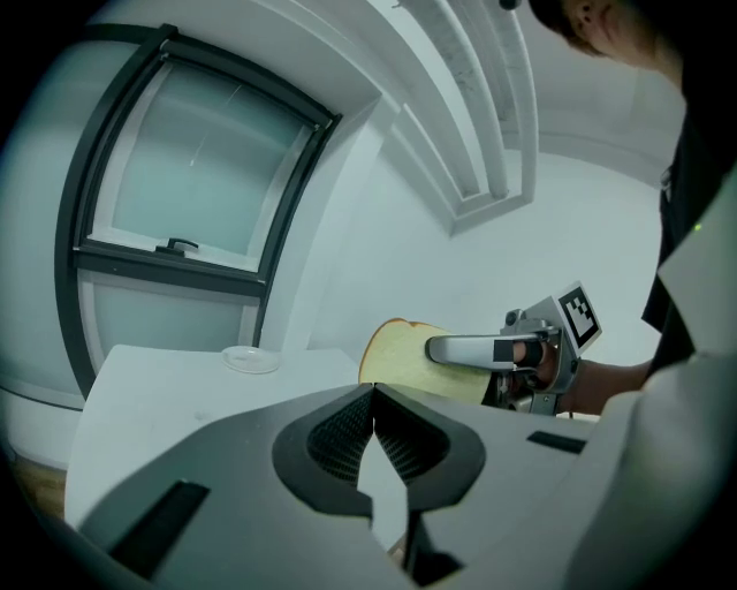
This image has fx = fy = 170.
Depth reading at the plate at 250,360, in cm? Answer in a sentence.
By my estimate, the plate at 250,360 is 43.9 centimeters from the camera.
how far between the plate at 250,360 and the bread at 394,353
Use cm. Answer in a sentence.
A straight line from the plate at 250,360 to the bread at 394,353 would be 49.1 centimeters long.
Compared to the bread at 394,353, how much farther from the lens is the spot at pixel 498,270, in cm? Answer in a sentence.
Compared with the bread at 394,353, the spot at pixel 498,270 is farther from the lens by 79.6 centimeters.
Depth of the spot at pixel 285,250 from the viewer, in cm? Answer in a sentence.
The spot at pixel 285,250 appears at a camera distance of 65.5 centimeters.
